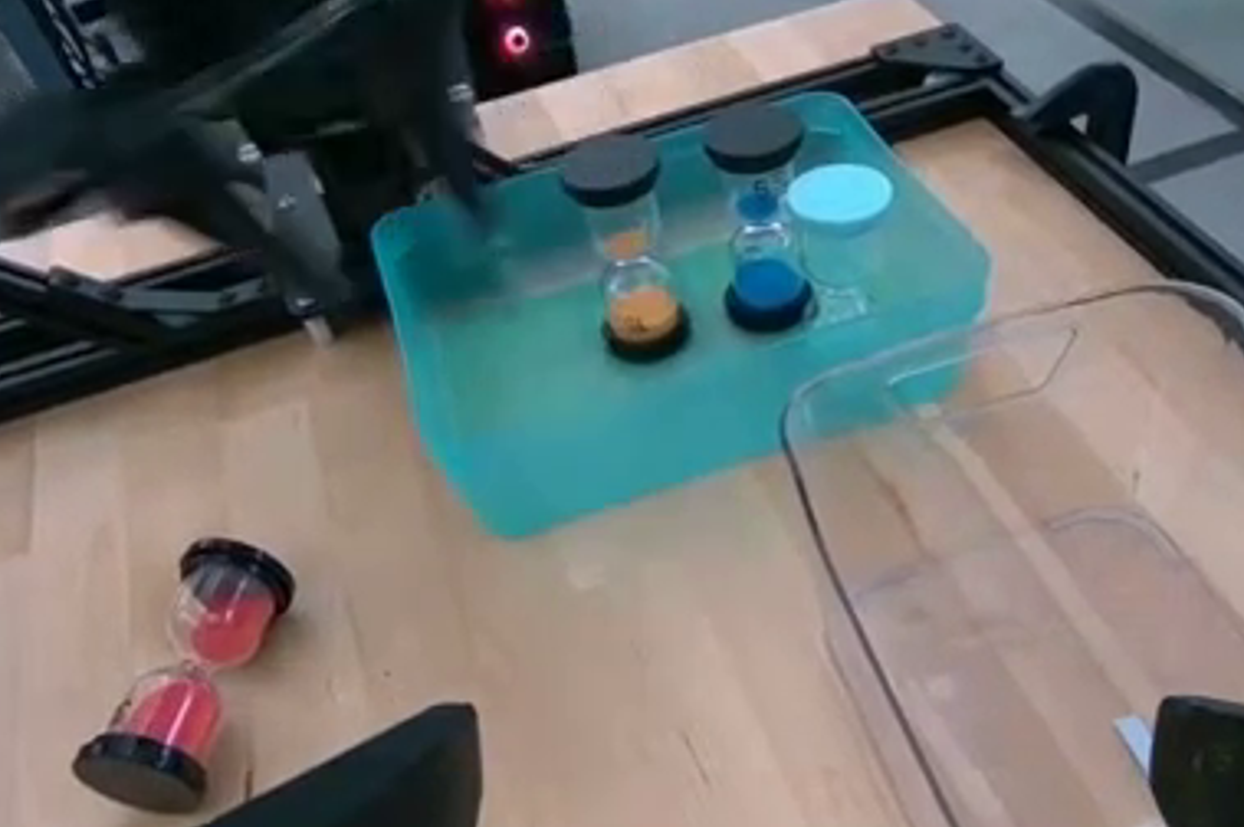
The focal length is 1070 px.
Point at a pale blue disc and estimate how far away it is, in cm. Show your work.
Pixel: (838, 201)
Edges: (786, 193), (891, 193)
Span in the image = 891 - 786 = 105 px
Physical span ~ 4.4 cm
Distance from the camera = focal length * physical span / span in the image = 1070 * 4.4 / 105 = 44.8 cm
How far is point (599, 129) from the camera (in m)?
0.69
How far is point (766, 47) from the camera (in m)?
0.74
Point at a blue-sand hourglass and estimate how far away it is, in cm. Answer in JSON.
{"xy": [766, 254], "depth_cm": 53.7}
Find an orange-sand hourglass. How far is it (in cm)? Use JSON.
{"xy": [638, 274], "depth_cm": 52.0}
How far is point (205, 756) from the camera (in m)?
0.41
